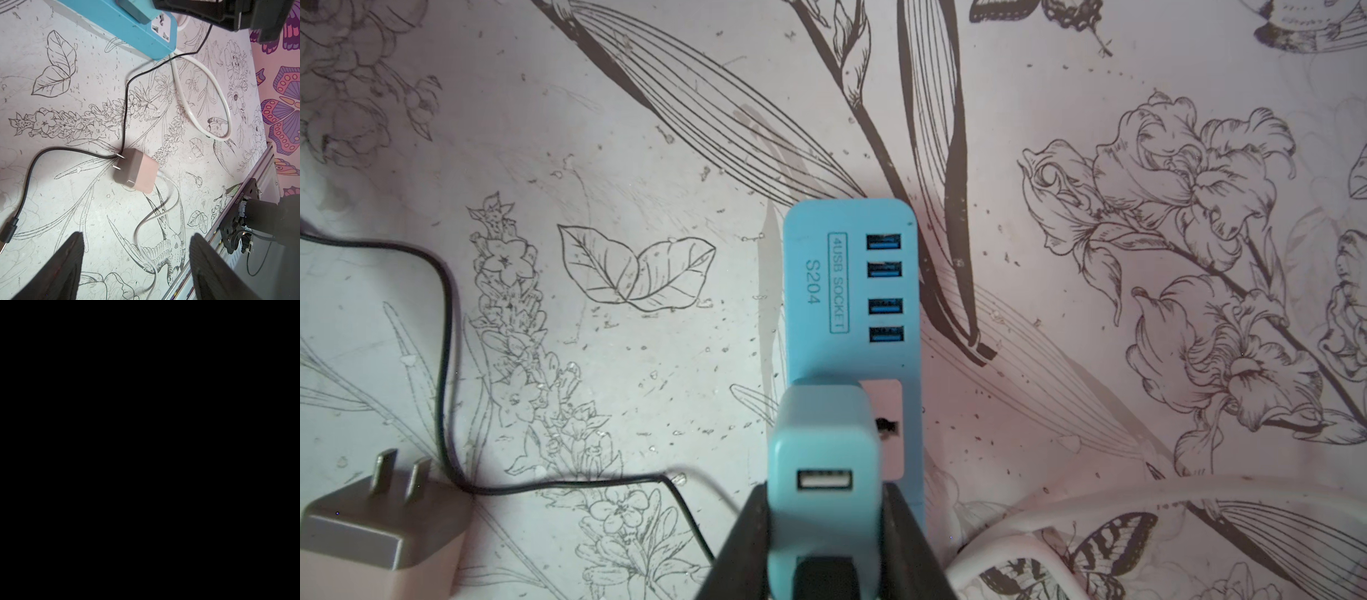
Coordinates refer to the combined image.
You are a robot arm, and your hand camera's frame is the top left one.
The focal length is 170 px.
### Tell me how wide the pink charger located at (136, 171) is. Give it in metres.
0.051 m

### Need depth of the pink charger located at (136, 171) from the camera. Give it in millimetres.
190 mm

